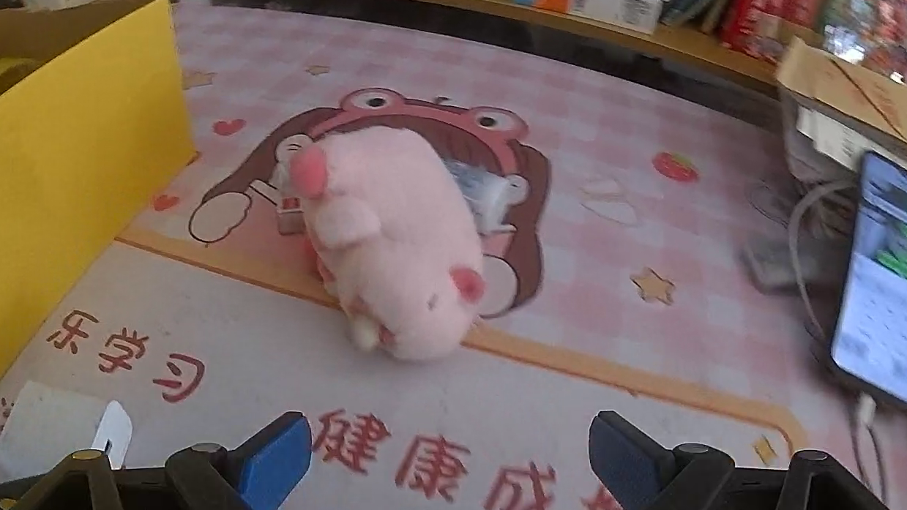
Do you know how wide the pink plush toy is?
(A) 4.6 cm (B) 7.1 cm
B
Estimate depth: the phone.
(A) 48.1 cm (B) 25.0 cm
B
Give me the longest visible dimension of the pink plush toy.
(A) 10.4 cm (B) 20.4 cm
A
Any idea how far the phone located at (886, 271) is from the pink plush toy located at (392, 250)?
(A) 48.6 cm (B) 28.8 cm
B
